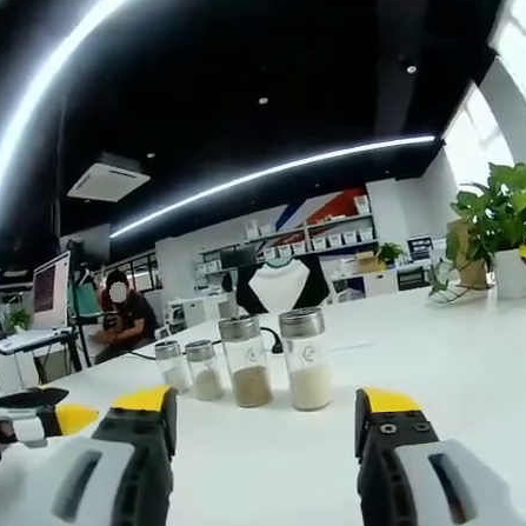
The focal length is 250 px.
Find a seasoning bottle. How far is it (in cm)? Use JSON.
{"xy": [240, 338], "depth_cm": 31.4}
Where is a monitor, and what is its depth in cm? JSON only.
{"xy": [52, 274], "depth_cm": 63.3}
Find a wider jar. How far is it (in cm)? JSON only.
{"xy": [170, 359], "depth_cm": 38.2}
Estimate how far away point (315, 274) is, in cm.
123.2
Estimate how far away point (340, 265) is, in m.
3.08
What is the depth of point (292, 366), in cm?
28.6
